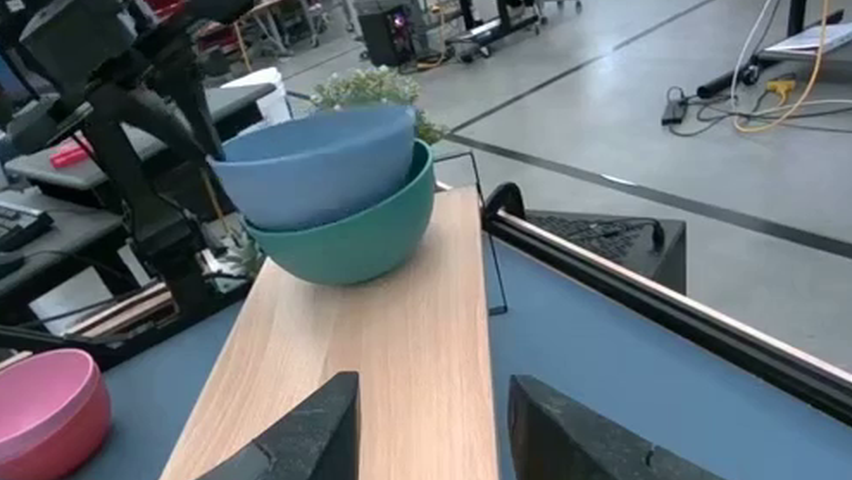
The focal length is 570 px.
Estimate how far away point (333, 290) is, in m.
0.43
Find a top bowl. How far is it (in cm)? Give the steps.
Pixel: (314, 168)
Edges: (227, 195), (413, 142)
Size in the image = sqrt((413 - 227)**2 + (195 - 142)**2) = 193 px
Actual size ~ 13.4 cm
Depth = focal length * actual size / size in the image = 570 * 13.4 / 193 = 39.6 cm
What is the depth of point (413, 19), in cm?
484.4
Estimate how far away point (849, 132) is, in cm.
231.3
